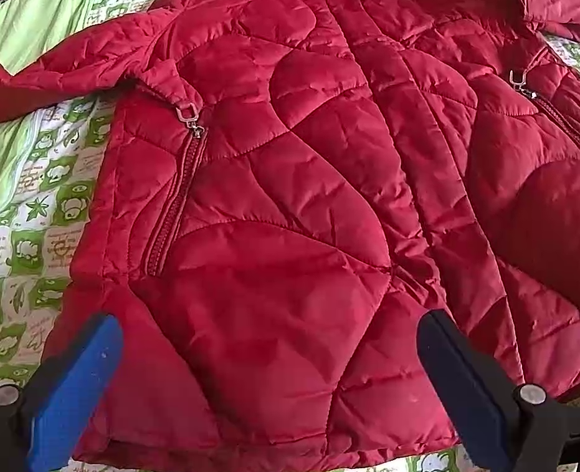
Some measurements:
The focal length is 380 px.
Can you tell how far the point at 64,452 is from the camera? Report lengths in cm. Round it. 7 cm
From where this photo was taken, how far away is the point at 461,158? Report lengths in cm. Round it. 28 cm
Locate the red quilted jacket and estimate the distance from the camera (cm). 338,186, 27 cm
